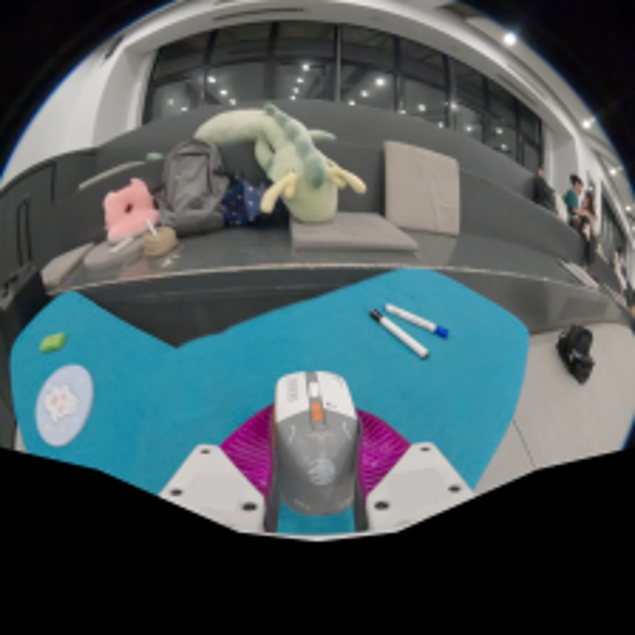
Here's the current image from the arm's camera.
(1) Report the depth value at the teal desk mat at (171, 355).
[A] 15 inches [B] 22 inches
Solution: A
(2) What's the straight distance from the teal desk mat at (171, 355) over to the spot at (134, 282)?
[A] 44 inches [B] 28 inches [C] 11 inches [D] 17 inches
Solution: D
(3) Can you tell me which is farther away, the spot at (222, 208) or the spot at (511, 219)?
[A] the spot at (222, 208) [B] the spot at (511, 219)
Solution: B
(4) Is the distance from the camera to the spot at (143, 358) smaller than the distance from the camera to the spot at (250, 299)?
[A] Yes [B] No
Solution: A
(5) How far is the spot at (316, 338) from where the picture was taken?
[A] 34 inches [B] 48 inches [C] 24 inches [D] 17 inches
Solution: D
